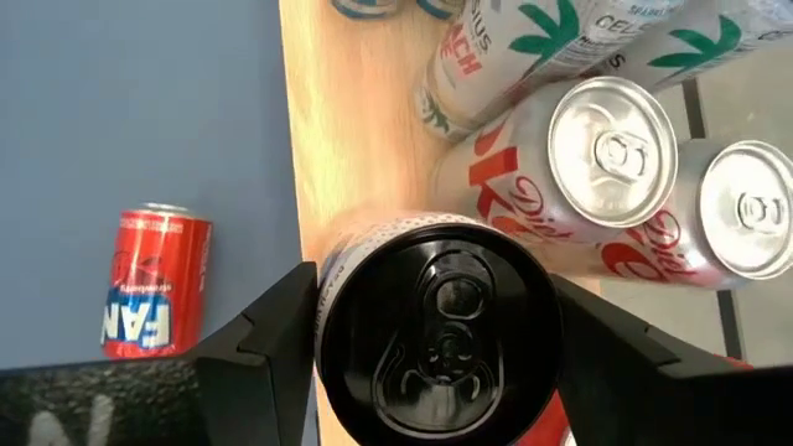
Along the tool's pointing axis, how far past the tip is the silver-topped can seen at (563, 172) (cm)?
4 cm
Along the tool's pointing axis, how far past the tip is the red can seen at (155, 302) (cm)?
16 cm
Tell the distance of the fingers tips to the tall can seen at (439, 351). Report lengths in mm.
24 mm
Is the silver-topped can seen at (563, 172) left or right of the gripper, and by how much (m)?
0.04 m to the right
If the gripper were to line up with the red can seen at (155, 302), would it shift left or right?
left
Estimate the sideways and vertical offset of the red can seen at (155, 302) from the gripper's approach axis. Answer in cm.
19 cm to the left, then 10 cm down
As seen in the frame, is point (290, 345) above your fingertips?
no
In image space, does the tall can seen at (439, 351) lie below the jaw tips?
yes
